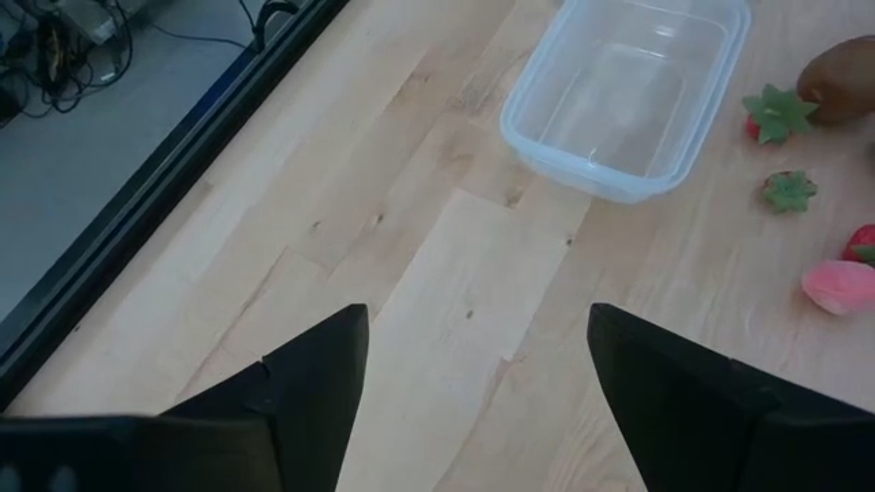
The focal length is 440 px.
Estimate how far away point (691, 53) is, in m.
0.353
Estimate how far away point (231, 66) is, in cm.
165.8
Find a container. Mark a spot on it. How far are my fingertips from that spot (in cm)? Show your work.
Where the fingertips would meet: at (482, 327), depth ≈ 11.0 cm
Container: at (611, 104), depth ≈ 34.5 cm
Ahead = object depth - fingertip depth = 34.5 - 11.0 = 23.5 cm
Right of the fingertips ≈ 12.4 cm
Down from the fingertips ≈ -13.3 cm
Total distance = √(ahead² + right² + down²) = √(23.5² + 12.4² + (-13.3)²) = 29.7 cm
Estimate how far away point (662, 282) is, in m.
0.285
